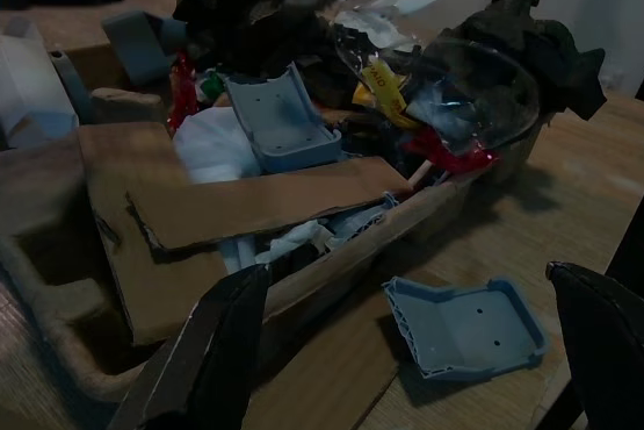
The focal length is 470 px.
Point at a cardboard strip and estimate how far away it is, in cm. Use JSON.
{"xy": [202, 214], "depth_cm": 18.3}
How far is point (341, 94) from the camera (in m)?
0.33
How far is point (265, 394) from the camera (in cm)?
19.0
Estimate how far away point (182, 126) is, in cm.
23.6
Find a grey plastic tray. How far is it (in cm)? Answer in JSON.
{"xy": [465, 334], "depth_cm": 22.7}
